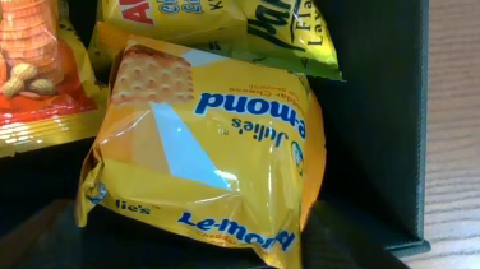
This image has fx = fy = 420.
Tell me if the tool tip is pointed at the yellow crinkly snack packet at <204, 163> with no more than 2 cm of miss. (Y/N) Y
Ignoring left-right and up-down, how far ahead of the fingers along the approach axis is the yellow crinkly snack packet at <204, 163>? 0.4 in
